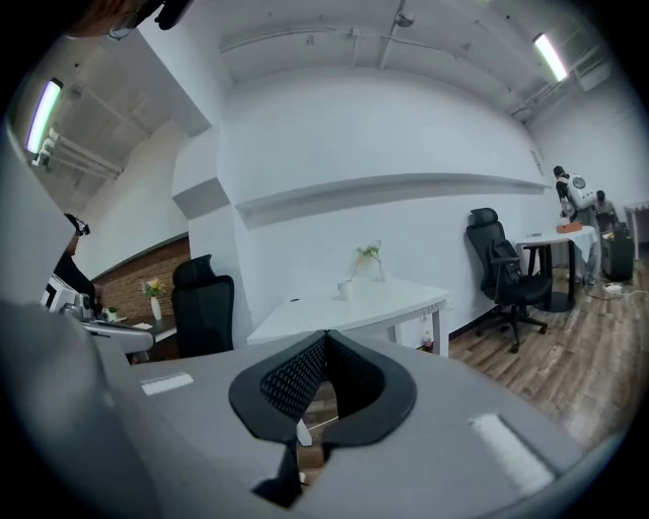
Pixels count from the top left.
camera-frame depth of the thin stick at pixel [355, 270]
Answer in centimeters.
I'd say 110.1cm.
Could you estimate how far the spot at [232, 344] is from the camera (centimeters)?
Close to 67.6cm.
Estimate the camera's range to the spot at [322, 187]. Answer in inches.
It's 39.9in away.
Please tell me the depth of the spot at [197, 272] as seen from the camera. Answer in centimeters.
72.8cm, roughly.
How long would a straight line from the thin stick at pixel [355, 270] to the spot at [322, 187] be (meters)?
That's roughly 0.637m.
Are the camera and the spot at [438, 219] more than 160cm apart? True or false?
false
